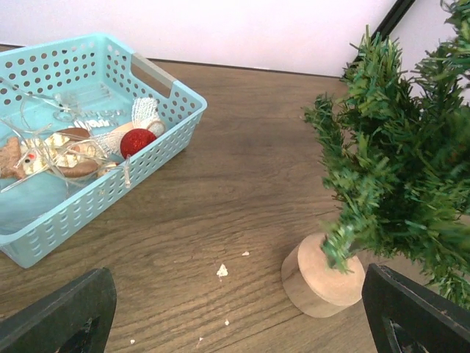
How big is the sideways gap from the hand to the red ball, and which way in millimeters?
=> Left by 127 millimeters
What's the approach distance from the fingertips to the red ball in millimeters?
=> 271 millimeters
